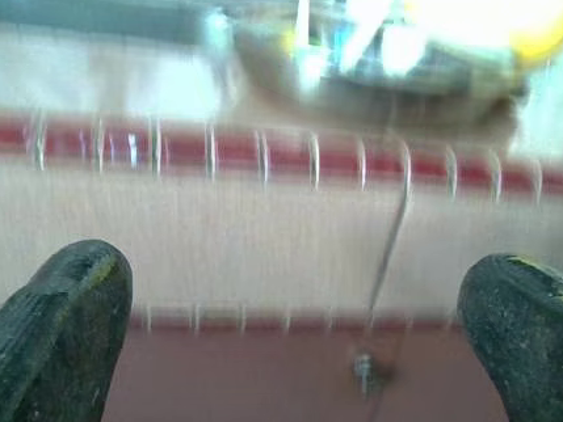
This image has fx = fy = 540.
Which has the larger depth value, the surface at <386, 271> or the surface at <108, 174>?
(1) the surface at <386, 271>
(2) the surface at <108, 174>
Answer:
(1) the surface at <386, 271>
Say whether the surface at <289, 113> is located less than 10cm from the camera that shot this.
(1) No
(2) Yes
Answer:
(1) No
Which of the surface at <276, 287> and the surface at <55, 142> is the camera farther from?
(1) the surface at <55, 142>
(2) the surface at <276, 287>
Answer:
(2) the surface at <276, 287>
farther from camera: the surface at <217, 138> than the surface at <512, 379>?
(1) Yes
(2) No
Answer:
(1) Yes
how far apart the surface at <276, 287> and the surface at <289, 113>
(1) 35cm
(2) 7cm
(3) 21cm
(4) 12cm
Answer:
(2) 7cm
